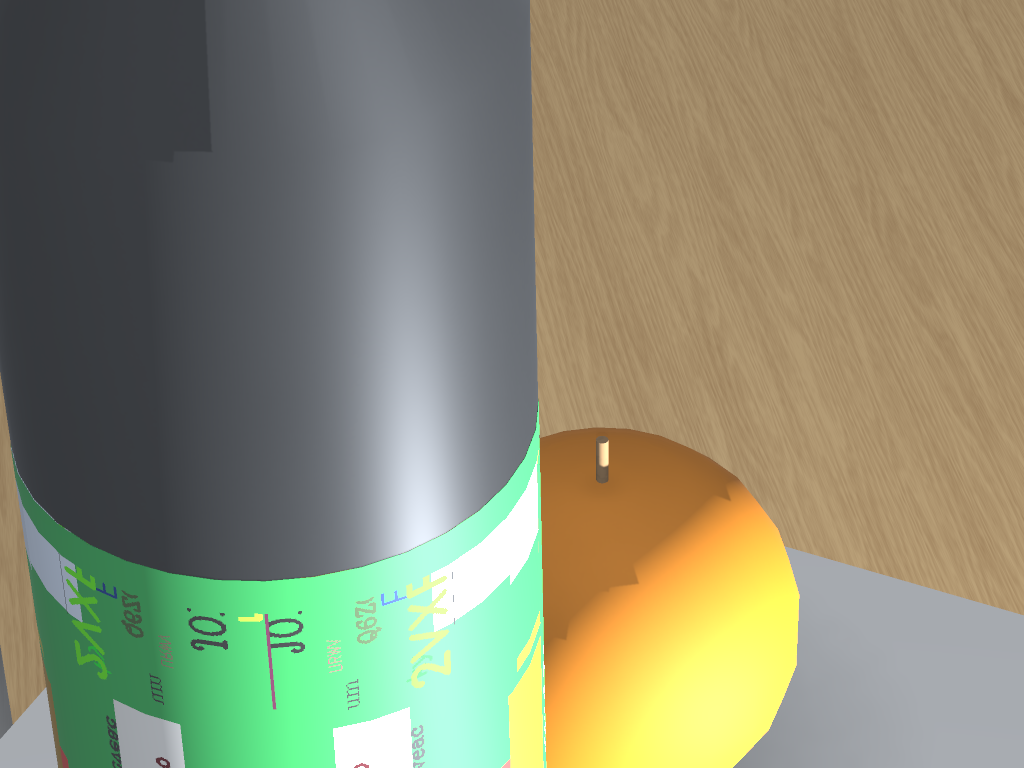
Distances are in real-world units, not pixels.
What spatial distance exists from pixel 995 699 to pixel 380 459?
0.251 metres

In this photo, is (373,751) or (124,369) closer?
(124,369)

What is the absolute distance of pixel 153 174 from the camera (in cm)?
45.3

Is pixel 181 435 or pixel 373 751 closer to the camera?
pixel 181 435

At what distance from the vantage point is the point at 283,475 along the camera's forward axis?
0.485 metres

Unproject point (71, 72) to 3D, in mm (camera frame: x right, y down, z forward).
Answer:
(-63, -44, 455)

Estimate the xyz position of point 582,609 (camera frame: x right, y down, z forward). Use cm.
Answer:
(1.4, 4.4, 62.6)

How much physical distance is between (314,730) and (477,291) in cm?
8.2

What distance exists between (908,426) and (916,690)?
2061 millimetres

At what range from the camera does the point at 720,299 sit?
2902mm

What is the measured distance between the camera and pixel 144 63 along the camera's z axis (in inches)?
17.72

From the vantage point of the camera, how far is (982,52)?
323.6 centimetres

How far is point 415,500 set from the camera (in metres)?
0.498

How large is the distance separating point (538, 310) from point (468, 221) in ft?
7.936

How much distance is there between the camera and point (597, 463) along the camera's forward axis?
63.9 cm

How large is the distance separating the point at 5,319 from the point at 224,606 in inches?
2.22

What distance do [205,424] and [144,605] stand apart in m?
0.041

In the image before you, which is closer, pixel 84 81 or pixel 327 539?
pixel 84 81

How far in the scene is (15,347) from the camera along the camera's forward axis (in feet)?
1.625

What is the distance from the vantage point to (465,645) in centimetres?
52.3

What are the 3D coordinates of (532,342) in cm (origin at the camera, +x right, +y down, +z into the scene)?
(0.3, -0.7, 51.5)
